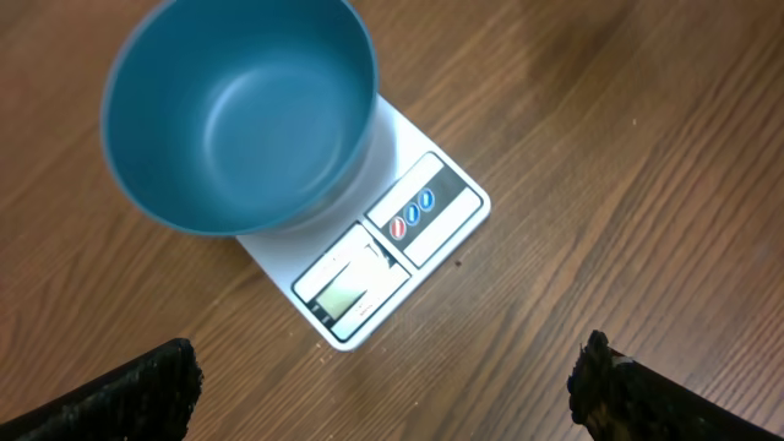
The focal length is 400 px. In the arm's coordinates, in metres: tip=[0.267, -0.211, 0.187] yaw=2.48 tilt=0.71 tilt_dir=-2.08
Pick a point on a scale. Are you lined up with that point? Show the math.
Scale: at (349, 261)
Going straight down, the gripper lands at: (427, 335)
Gap right in the picture: about -0.053 m
Gap up in the picture: about 0.050 m
Picture right, in the arm's axes = (cos(yaw), sin(yaw)) = (cos(2.48), sin(2.48)) = (-0.789, 0.614)
Picture up, in the arm's axes = (-sin(yaw), cos(yaw)) = (-0.614, -0.789)
Move = gap right * picture right + gap up * picture up = -0.053 * (-0.789, 0.614) + 0.050 * (-0.614, -0.789) = (0.011, -0.072) m
New position = tip + move = (0.267, -0.211) + (0.011, -0.072) = (0.278, -0.283) m
Distance to move = sqrt(0.011^2 + (-0.072)^2) = 0.073 m
Lined up (within 0.02 m)? 0.073 >= 0.02, so no
